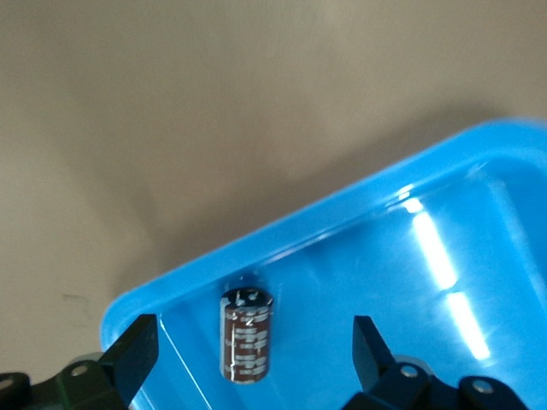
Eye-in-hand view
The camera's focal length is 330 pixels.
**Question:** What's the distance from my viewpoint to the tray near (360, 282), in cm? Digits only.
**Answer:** 19.0

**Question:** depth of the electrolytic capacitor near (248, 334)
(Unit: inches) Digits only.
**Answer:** 7.2

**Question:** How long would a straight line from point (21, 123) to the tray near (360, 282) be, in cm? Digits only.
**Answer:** 23.4

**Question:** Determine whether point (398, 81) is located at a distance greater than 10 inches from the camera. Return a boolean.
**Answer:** false

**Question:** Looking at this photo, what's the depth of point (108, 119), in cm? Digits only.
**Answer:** 20.0

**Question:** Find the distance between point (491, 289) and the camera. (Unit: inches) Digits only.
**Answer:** 7.0

